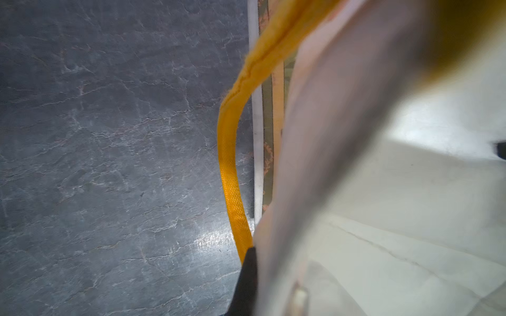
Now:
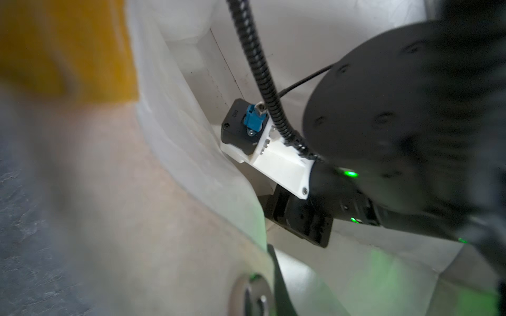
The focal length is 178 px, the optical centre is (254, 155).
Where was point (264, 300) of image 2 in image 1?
moved
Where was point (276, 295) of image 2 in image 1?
moved
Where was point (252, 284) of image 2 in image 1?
moved
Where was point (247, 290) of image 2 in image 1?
moved
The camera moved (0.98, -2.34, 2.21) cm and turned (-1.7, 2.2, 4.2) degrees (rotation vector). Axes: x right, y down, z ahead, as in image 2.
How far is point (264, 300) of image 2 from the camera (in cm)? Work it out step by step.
In image 1: it moved, so can't triangulate
Depth ≈ 6.3 cm
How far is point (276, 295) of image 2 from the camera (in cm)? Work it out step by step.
In image 1: it moved, so can't triangulate
Depth ≈ 7.2 cm
